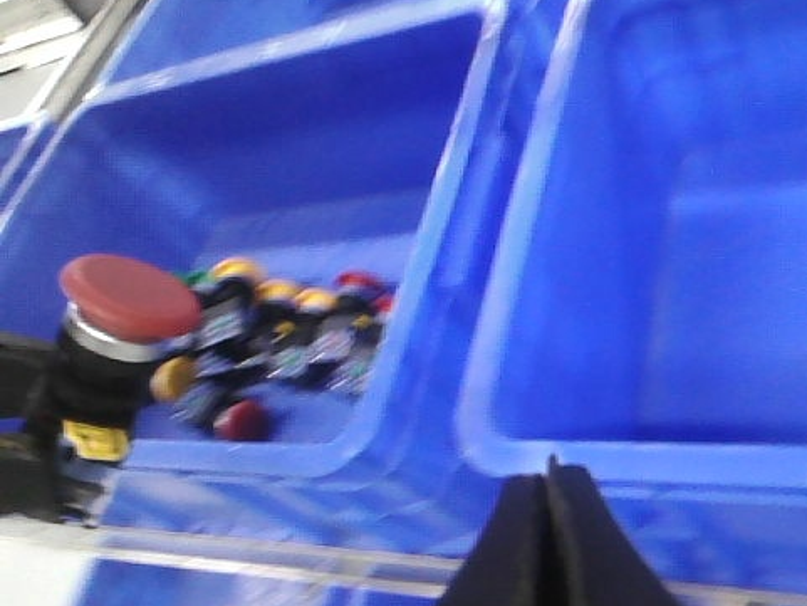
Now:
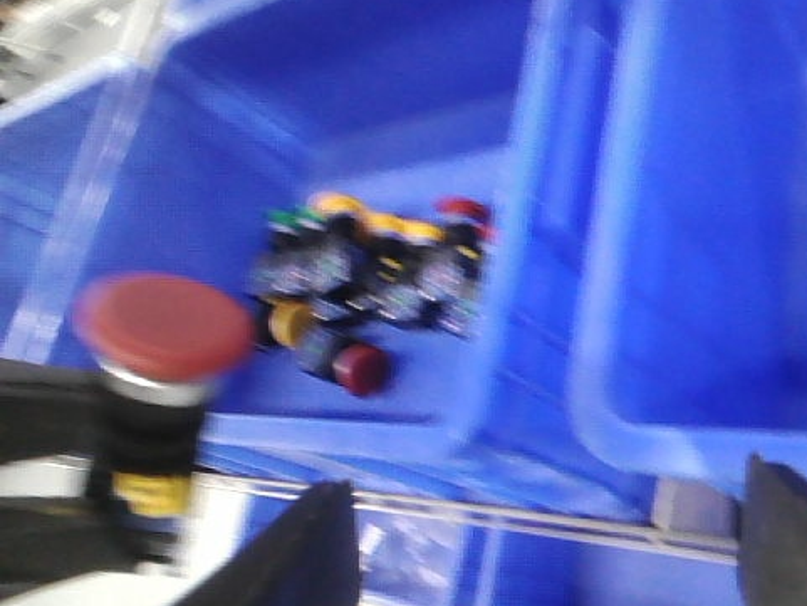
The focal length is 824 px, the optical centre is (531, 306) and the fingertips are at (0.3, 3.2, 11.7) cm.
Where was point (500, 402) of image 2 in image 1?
[392, 428]
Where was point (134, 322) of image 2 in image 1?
[105, 287]
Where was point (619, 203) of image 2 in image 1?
[511, 263]
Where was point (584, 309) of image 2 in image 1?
[475, 341]
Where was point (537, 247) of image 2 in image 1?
[435, 305]
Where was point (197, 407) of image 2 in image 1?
[148, 363]
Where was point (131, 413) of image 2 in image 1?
[88, 366]
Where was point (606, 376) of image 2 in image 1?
[490, 399]
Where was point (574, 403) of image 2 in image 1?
[460, 423]
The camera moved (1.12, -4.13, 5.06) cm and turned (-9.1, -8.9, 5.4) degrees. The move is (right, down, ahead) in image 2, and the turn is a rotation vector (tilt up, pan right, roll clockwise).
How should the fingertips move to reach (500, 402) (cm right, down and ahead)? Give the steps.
In image 1: (392, 428)
Lens distortion: small
Without the rotation = (392, 428) rotated by (9.1, 8.9, -5.4) degrees = (528, 302)
Disparity in y = 302 - 402 = -100 px
Pixels from centre = 302 - 306 = -4 px
Depth = (focal length × move down - pixels from centre × move ahead) / disparity = (824 × (-4.13) - (-4) × 5.06) / (-100) = (-3403.12 - (-20.24)) / (-100) = -3382.88 / (-100) = 33.8 cm
Right of the camera = (x - centre x) × depth / focal length = (500 - 531) × 33.8 / 824 = -1.3 cm
Down from the camera = (y - centre y) × depth / focal length = (402 - 306) × 33.8 / 824 = 3.9 cm
Offset = (right, down, depth) - fingertips = (-1.3, 3.9, 33.8) - (0.3, 3.2, 11.7) = (-1.6, 0.7, 22.1) cm
Would the fingertips close on that exact spot? no
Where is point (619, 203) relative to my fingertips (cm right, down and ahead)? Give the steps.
In image 1: (511, 263)
Lens distortion: small
Without the rotation = (511, 263) rotated by (9.1, 8.9, -5.4) degrees = (630, 125)
Disparity in y = 125 - 203 = -78 px
Pixels from centre = 125 - 306 = -181 px
Depth = (focal length × move down - pixels from centre × move ahead) / disparity = (824 × (-4.13) - (-181) × 5.06) / (-78) = (-3403.12 - (-915.86)) / (-78) = -2487.26 / (-78) = 31.9 cm
Right of the camera = (x - centre x) × depth / focal length = (619 - 531) × 31.9 / 824 = 3.4 cm
Down from the camera = (y - centre y) × depth / focal length = (203 - 306) × 31.9 / 824 = -4.0 cm
Offset = (right, down, depth) - fingertips = (3.4, -4.0, 31.9) - (0.3, 3.2, 11.7) = (3.1, -7.2, 20.2) cm
Would the fingertips close on that exact spot? no
